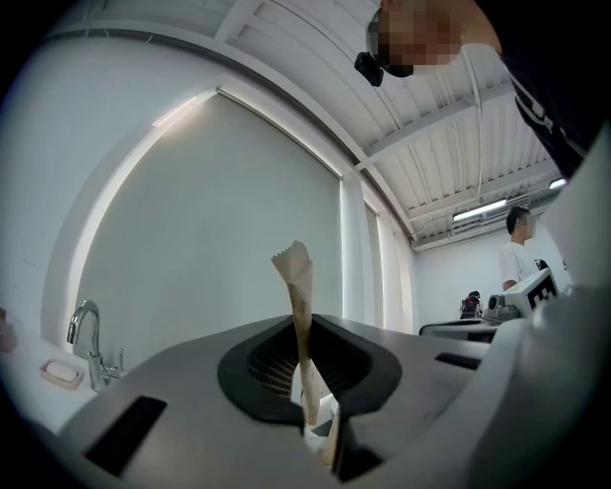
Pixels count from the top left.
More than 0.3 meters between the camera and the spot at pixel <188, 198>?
Yes.

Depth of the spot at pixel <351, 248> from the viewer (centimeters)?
127.0

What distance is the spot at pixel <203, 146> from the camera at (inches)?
25.3

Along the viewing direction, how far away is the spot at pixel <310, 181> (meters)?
1.241

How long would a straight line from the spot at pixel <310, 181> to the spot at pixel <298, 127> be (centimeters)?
55.5

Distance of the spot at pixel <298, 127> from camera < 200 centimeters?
Yes.

